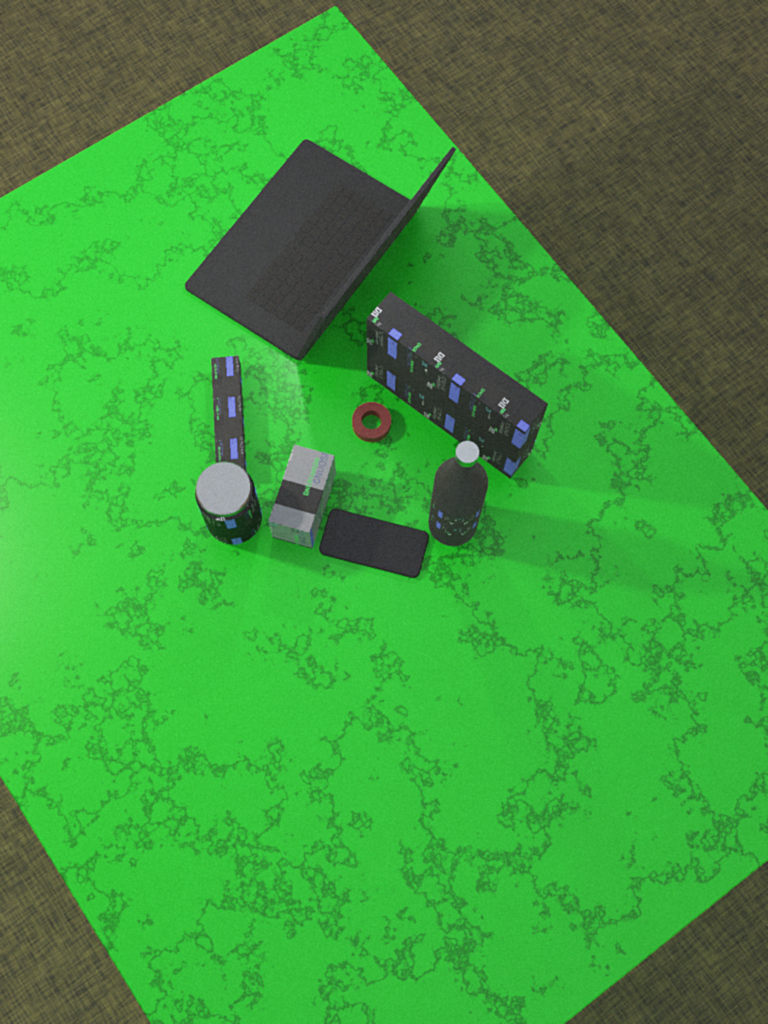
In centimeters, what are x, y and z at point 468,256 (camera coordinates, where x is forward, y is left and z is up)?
(201.1, -14.0, 42.3)

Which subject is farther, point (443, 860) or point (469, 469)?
point (443, 860)

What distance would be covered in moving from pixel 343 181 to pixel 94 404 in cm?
56.1

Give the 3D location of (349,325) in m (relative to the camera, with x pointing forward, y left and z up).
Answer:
(1.969, 0.056, 0.302)

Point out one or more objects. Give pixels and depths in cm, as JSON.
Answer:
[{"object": "jar", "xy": [228, 502], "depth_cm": 172.1}]

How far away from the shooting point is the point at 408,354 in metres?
1.760

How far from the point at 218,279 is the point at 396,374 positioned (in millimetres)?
357

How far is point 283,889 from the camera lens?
1693 millimetres

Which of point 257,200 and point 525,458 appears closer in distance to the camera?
point 525,458

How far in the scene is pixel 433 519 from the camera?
1.791m

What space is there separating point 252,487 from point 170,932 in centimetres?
62.8

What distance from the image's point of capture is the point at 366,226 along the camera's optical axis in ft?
6.601

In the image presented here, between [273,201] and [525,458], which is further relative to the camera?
[273,201]

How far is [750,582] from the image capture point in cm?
183.9

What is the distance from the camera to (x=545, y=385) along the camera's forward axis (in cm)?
193.9

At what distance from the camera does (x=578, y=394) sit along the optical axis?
193.4cm

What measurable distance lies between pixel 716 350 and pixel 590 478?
1.113 meters

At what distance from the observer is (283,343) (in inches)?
76.55
